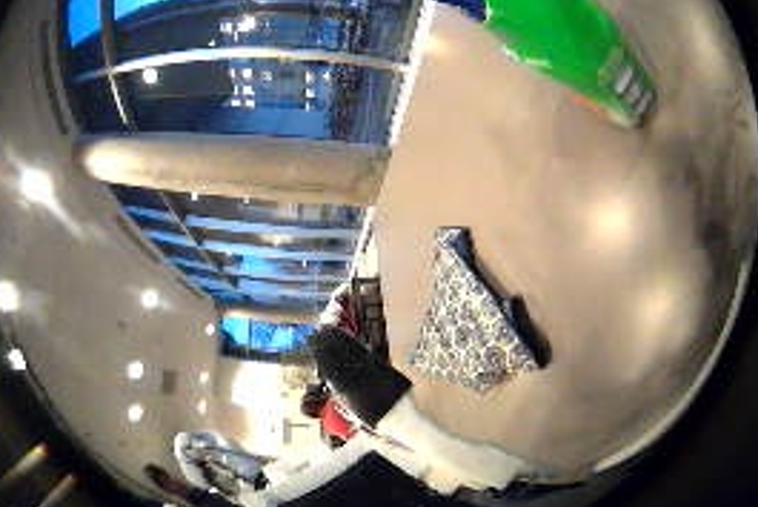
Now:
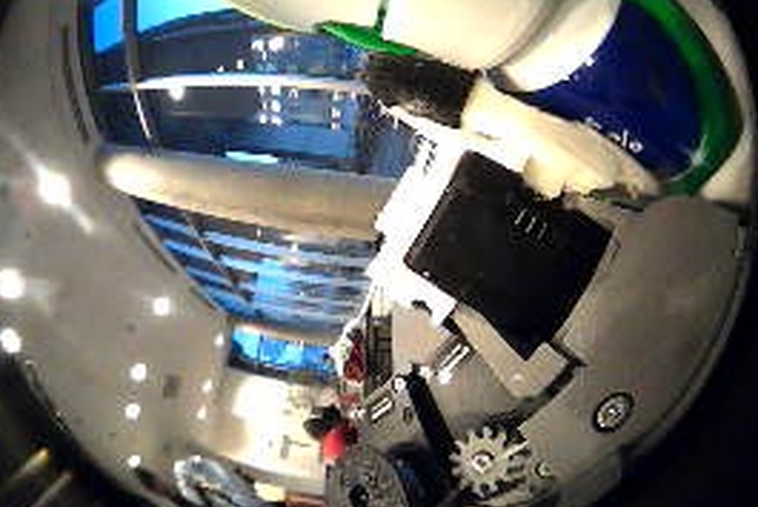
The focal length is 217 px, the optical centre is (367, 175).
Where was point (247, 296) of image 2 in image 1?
[233, 281]
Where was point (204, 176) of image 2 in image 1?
[181, 152]
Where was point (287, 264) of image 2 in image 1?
[270, 243]
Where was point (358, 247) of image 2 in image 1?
[339, 217]
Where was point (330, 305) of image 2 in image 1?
[315, 281]
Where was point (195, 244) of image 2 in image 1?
[178, 231]
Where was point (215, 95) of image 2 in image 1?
[190, 73]
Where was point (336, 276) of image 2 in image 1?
[318, 250]
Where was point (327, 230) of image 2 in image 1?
[307, 197]
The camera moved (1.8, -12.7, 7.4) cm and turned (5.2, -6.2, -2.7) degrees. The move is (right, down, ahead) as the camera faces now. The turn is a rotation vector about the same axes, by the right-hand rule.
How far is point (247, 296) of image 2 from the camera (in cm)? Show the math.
Match in image 1: (233, 281)
Lens distortion: too large to triangulate
Depth ≈ 452.5 cm
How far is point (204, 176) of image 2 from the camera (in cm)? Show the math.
Match in image 1: (181, 152)
Lens distortion: too large to triangulate
Depth ≈ 163.3 cm
